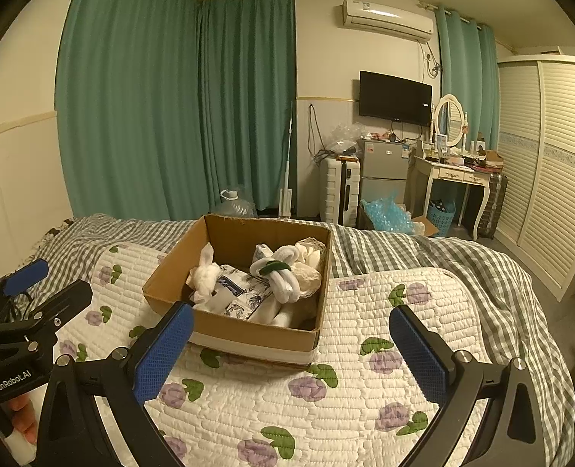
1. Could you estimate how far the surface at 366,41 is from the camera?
1.475 meters
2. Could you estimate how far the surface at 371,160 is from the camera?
1.640 meters
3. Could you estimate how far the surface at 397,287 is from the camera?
0.346 meters
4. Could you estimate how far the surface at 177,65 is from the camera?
1.326 meters
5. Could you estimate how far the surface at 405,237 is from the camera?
0.533 meters
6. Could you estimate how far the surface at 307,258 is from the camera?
0.321 meters
